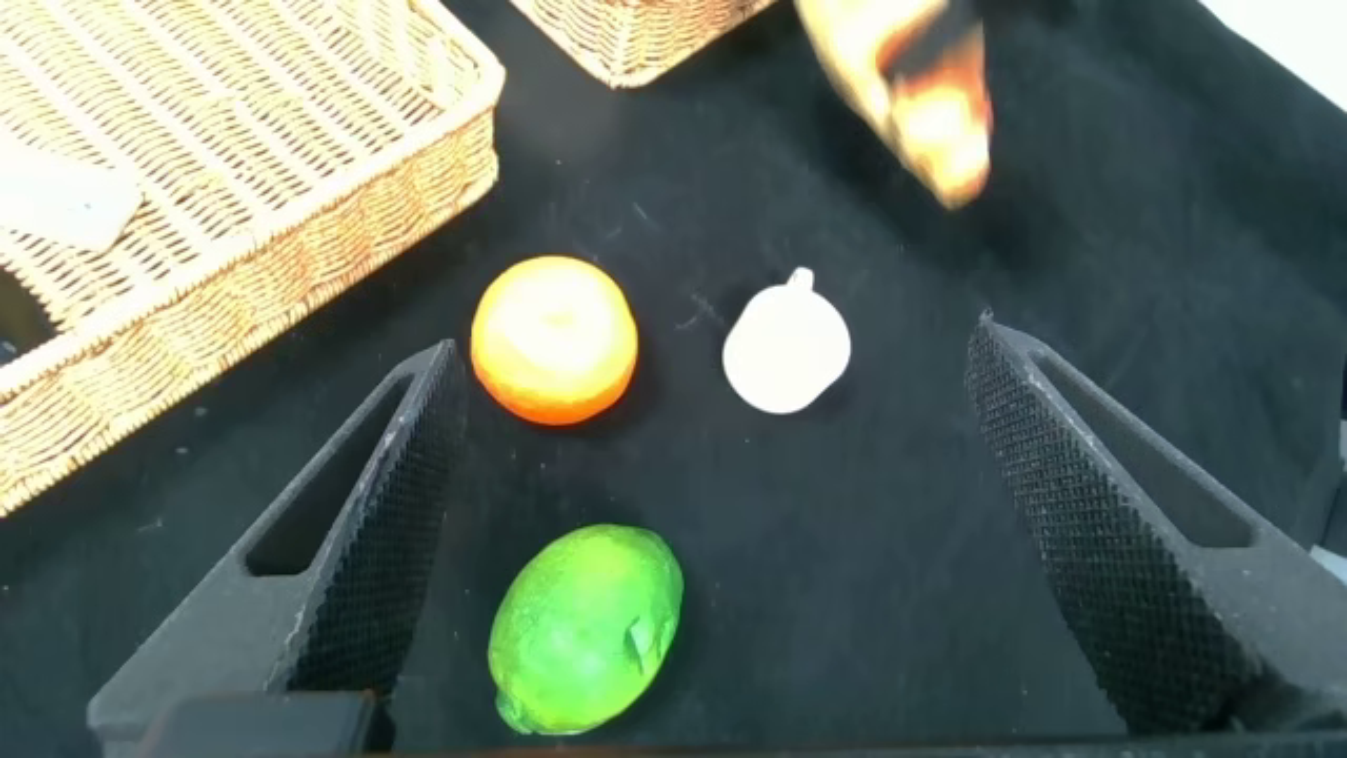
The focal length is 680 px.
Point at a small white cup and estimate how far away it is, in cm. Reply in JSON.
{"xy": [788, 346], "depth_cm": 32.1}
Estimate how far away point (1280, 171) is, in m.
0.523
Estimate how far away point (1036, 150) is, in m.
0.480
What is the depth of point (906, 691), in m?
0.299
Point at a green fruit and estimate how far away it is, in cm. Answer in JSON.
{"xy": [586, 617], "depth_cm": 23.3}
